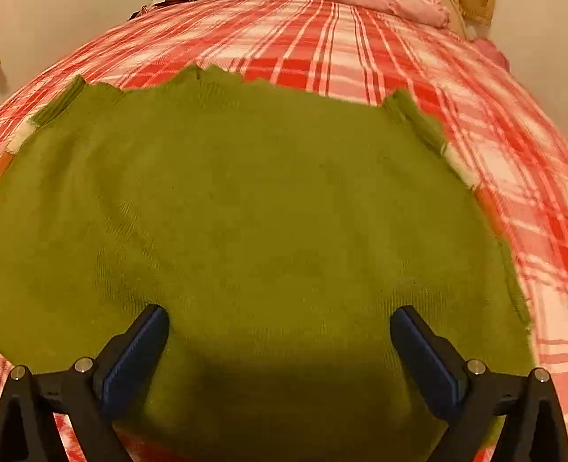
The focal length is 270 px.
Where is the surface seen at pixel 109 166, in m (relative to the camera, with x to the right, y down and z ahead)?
(-0.131, -0.048, 0.170)

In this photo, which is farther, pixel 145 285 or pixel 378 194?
pixel 378 194

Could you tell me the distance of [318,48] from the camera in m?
0.361

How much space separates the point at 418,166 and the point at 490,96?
14.92 inches

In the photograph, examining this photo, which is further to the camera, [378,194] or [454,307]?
[378,194]

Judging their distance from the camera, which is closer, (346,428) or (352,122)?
(346,428)

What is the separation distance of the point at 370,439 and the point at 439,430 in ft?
0.109

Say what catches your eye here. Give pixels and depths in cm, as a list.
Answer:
- green sweater [250,242]: 13.7 cm

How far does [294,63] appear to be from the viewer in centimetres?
31.2

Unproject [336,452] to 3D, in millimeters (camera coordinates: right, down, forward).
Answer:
(22, 89, 82)

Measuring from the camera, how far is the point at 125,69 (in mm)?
326

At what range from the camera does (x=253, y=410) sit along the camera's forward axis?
0.093 meters

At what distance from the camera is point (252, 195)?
0.505 ft

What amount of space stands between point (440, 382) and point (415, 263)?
7.2cm

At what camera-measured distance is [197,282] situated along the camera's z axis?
4.88 inches

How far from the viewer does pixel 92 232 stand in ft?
0.447

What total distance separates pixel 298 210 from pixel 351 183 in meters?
0.040

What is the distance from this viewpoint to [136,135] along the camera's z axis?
0.190 meters
